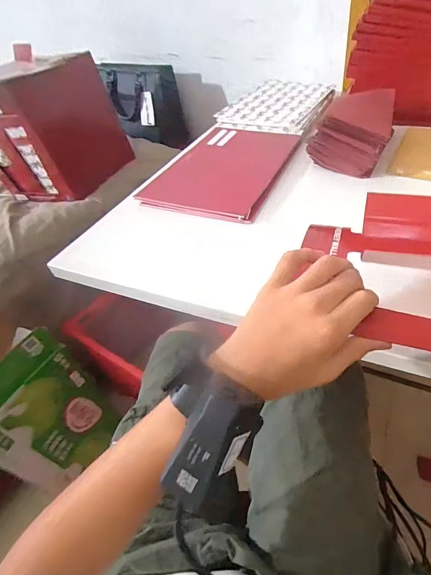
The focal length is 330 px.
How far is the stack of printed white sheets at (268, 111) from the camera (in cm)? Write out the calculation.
Opposite edges: (214, 117), (336, 90)
Physical span ≈ 26.2 cm
Apparent span = √((336 − 214)² + (117 − 90)²) = 125 px
Depth = focal length × physical span ÷ apparent span = 330 × 26.2 ÷ 125 = 69.2 cm
